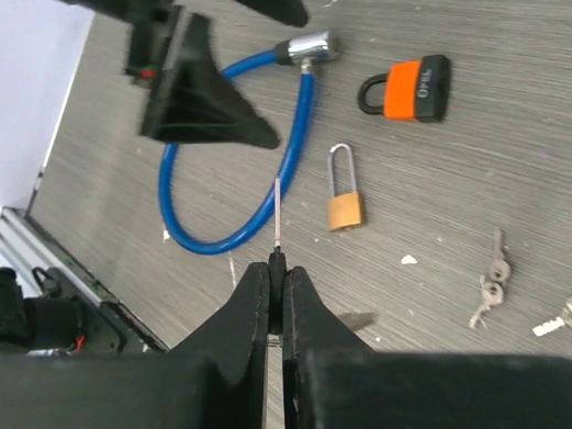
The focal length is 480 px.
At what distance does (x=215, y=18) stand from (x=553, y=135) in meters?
0.372

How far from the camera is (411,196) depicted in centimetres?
35.3

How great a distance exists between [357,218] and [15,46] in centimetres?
63.9

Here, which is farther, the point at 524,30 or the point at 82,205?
the point at 82,205

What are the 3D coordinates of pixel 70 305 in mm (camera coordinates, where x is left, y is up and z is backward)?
(259, -110, -569)

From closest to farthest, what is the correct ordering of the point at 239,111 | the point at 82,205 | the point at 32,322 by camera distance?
the point at 239,111
the point at 32,322
the point at 82,205

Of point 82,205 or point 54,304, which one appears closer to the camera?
point 54,304

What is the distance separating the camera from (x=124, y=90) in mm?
611

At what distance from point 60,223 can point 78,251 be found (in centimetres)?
6.7

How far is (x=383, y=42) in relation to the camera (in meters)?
0.386

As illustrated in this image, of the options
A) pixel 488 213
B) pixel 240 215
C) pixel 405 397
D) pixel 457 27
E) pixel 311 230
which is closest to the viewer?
pixel 405 397

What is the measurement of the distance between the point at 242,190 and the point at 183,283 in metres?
0.118

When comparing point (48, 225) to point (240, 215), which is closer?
point (240, 215)

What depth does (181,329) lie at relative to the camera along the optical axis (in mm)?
484

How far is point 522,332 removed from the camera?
0.968ft

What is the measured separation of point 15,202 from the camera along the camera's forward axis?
2.619 ft

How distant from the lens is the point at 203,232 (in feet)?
1.586

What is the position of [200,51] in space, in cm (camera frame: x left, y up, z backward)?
(3.7, 7.1, -20.5)

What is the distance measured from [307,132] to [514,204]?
18.3 centimetres

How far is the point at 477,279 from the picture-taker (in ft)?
1.038

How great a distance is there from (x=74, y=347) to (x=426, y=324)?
1.424 ft

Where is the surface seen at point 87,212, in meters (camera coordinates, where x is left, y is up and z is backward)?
(0.262, 0.003, -0.625)

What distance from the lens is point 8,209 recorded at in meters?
0.784
